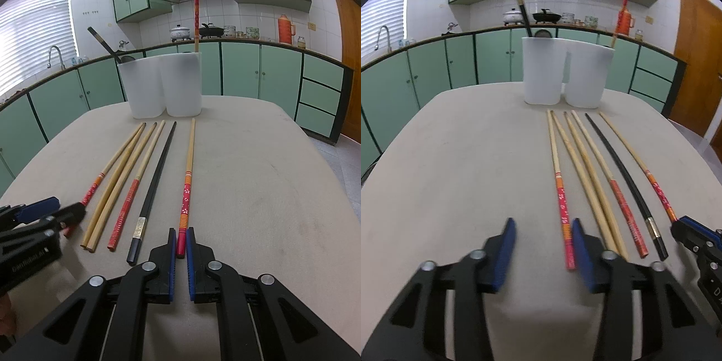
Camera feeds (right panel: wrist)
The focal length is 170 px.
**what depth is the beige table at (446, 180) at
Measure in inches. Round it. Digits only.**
6

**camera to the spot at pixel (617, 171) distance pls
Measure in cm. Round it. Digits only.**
17

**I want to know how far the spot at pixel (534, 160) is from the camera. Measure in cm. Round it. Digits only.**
18

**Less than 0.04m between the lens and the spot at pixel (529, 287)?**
No

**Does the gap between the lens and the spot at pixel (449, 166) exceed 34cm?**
No

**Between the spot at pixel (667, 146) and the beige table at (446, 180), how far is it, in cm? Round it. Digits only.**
32

